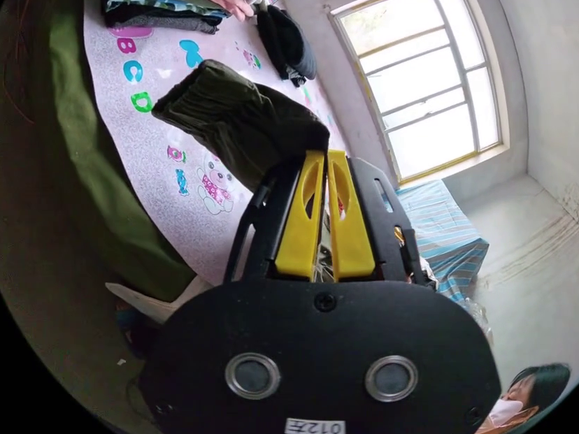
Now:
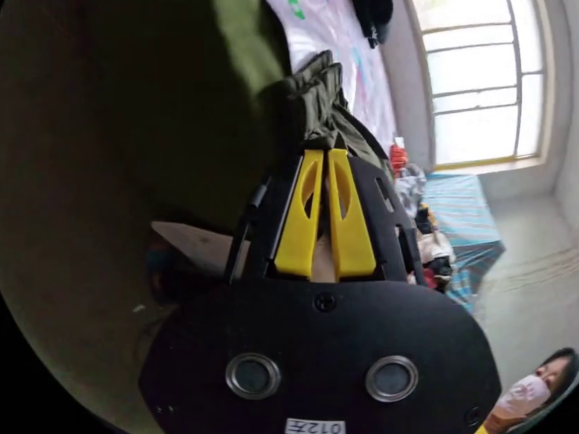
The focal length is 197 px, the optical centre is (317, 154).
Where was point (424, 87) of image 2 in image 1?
[371, 109]
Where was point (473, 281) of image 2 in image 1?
[463, 285]
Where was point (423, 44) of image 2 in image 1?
[361, 68]
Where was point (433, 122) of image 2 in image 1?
[387, 140]
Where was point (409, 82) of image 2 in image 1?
[354, 108]
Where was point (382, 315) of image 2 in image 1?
on the gripper
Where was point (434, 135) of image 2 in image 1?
[391, 152]
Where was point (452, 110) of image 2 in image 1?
[403, 124]
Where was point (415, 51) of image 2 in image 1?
[353, 76]
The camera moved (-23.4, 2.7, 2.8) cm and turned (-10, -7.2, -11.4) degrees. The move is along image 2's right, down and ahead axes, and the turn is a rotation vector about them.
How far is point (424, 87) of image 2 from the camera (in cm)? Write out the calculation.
Match in image 1: (371, 109)
Lens distortion: too large to triangulate
Depth by eye: about 220.5 cm
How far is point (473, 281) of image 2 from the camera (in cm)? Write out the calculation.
Match in image 1: (463, 285)
Lens distortion: too large to triangulate
Depth by eye: about 127.6 cm
